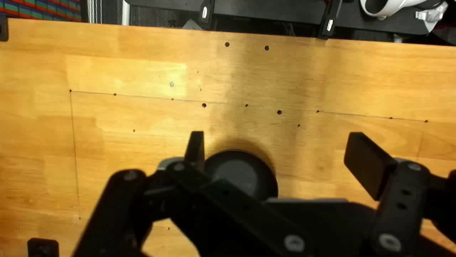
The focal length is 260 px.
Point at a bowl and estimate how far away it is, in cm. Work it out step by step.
Pixel: (245, 175)
Endpoints: (209, 156), (277, 186)
Size in the image = sqrt((277 - 209)**2 + (186 - 156)**2) = 74 px
Actual size ~ 15.2 cm
Distance from the camera = focal length * actual size / size in the image = 260 * 15.2 / 74 = 53.4 cm
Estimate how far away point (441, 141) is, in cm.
51.7
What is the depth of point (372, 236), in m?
0.070
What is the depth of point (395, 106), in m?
0.517
